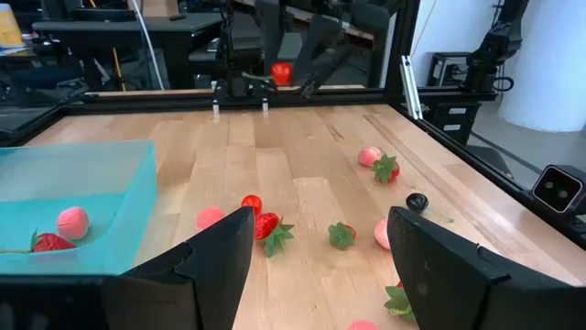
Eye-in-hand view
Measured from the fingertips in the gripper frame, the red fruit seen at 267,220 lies 3.8 cm to the left, 9.4 cm down and 16.2 cm forward.
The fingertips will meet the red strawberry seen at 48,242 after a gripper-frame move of 23.0 cm to the left, 9.6 cm down and 12.5 cm forward.
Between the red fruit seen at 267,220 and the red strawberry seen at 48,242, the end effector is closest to the red fruit.
